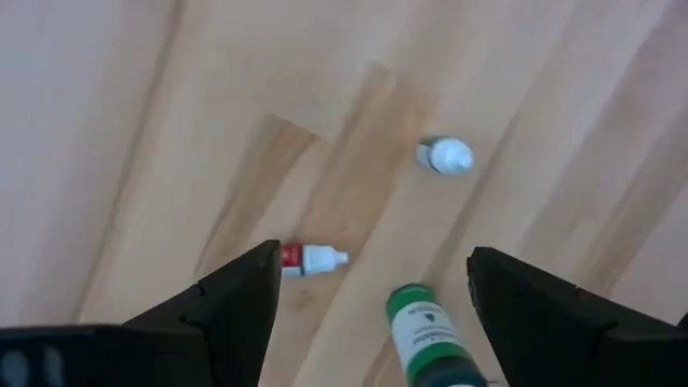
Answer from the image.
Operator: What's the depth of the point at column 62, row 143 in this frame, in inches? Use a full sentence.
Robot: The range from the camera to the point at column 62, row 143 is 7.3 in.
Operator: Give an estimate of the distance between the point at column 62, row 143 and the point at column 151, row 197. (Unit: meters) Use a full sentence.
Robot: A straight line from the point at column 62, row 143 to the point at column 151, row 197 would be 0.052 m long.
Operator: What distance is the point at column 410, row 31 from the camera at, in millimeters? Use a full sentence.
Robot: Seen from the camera, the point at column 410, row 31 lies at a depth of 183 mm.
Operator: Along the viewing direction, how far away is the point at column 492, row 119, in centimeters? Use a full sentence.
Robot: From the viewpoint of this photo, the point at column 492, row 119 is 19.9 cm away.
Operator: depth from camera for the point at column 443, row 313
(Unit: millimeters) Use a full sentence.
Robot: Seen from the camera, the point at column 443, row 313 lies at a depth of 196 mm.
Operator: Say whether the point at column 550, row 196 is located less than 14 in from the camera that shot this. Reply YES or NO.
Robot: YES.
